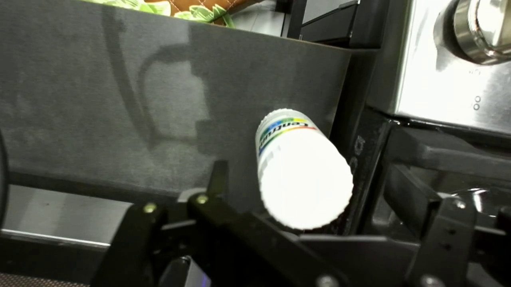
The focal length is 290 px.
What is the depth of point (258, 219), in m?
0.095
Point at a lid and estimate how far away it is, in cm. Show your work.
Location: (306, 187)
Edges: (274, 218), (337, 151)
Size in pixels = √((337 − 274)² + (218 − 151)²) = 92 px
True size ≈ 5.4 cm
Distance from the camera = focal length × true size / size in pixels = 290 × 5.4 / 92 = 17.0 cm
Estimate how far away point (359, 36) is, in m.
0.262
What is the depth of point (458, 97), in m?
0.186
